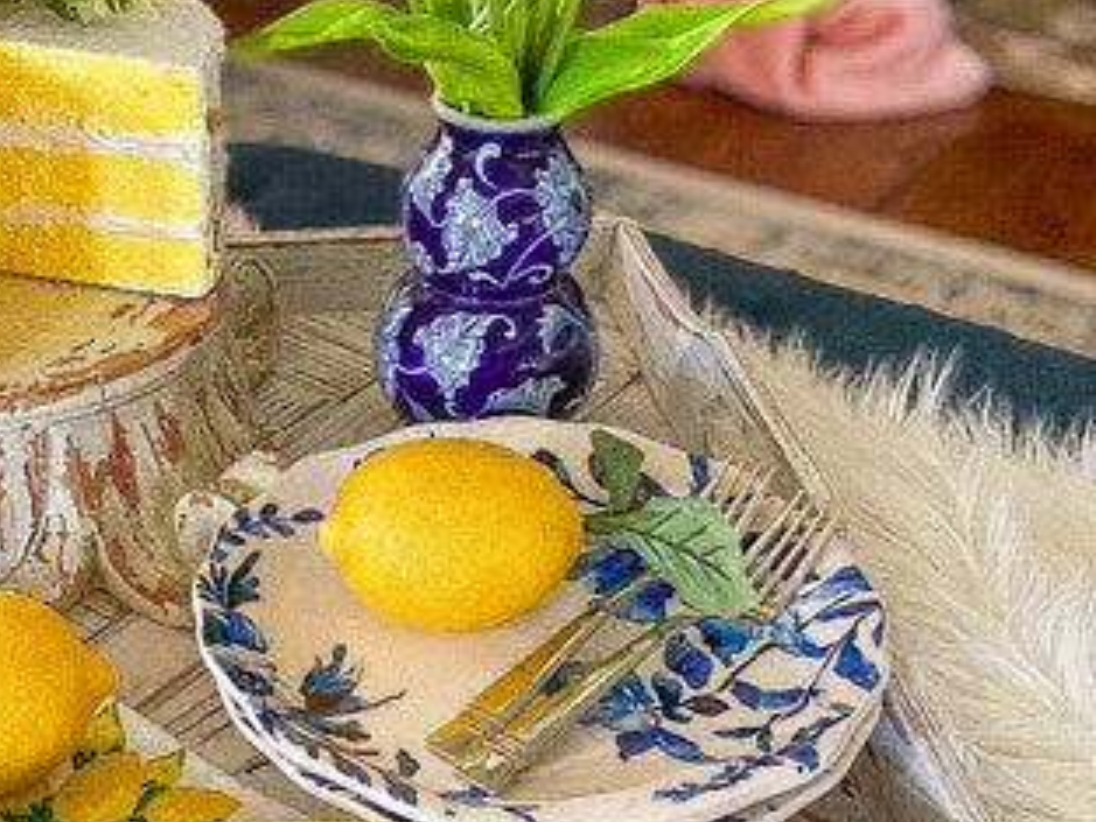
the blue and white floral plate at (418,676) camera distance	93 cm
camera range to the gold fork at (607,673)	91 cm
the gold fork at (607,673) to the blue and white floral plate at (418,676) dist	6 cm
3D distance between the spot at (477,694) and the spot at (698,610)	8 cm
